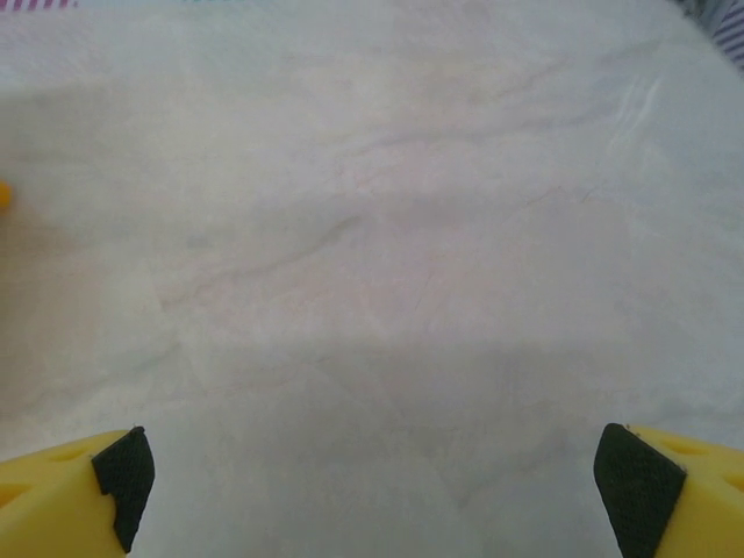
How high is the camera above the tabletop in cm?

The camera is at 16.0 centimeters.

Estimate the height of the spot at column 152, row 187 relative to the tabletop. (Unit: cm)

Its height is 0.0 centimeters.

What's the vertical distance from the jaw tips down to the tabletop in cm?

The drop is 6.4 centimeters.

